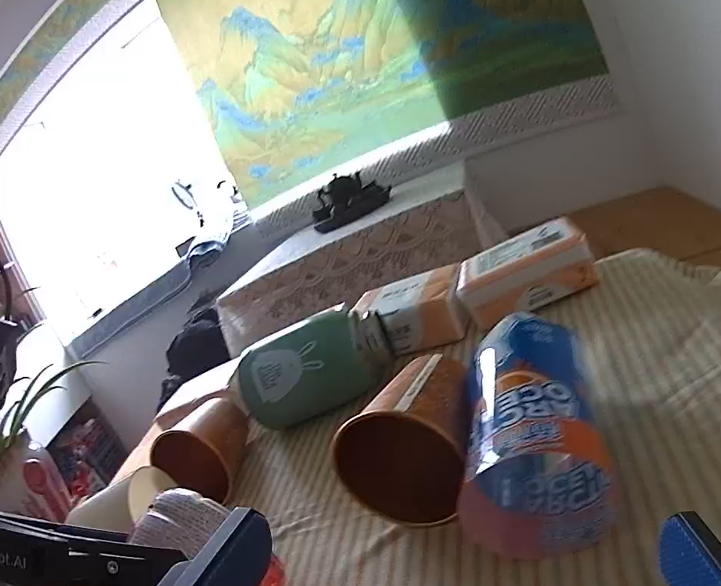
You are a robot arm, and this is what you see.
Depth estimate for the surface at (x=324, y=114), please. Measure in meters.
Close to 1.703 meters.

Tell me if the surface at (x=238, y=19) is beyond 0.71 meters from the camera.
Yes.

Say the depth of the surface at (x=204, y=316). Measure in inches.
Approximately 64.4 inches.

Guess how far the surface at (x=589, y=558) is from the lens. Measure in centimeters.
I'd say 15.9 centimeters.

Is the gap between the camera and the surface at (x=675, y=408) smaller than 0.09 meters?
No.

